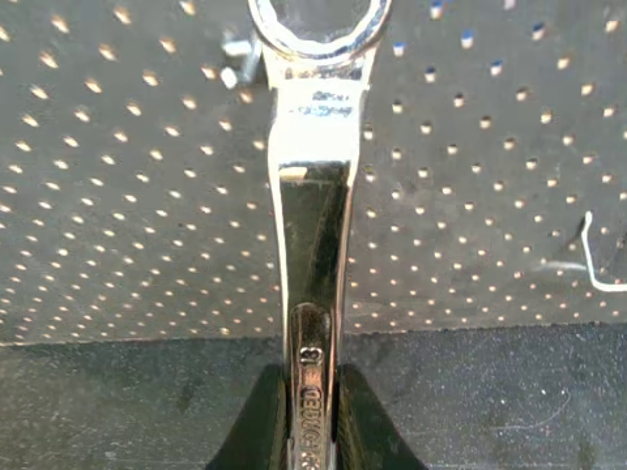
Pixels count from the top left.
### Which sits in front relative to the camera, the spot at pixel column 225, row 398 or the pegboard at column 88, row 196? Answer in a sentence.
Between the spot at pixel column 225, row 398 and the pegboard at column 88, row 196, the one that comes first in depth is the pegboard at column 88, row 196.

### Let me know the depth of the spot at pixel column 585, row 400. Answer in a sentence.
The camera's distance to the spot at pixel column 585, row 400 comes out to 28.8 cm.

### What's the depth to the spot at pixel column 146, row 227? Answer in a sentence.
The camera depth at the spot at pixel column 146, row 227 is 24.7 cm.

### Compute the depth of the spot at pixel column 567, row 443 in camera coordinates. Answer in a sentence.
The spot at pixel column 567, row 443 has a depth from the camera of 27.3 cm.

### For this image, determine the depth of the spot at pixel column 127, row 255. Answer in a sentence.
In this image, the depth of the spot at pixel column 127, row 255 is roughly 26.6 cm.

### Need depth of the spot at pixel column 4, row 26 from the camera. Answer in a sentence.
From the look of it, the spot at pixel column 4, row 26 is 16.1 cm from the camera.

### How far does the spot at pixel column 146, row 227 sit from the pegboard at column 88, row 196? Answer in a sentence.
The pegboard at column 88, row 196 and the spot at pixel column 146, row 227 sit about 3.6 cm from each other.

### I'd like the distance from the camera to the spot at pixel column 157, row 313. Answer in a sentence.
In this image, the depth of the spot at pixel column 157, row 313 is roughly 31.9 cm.

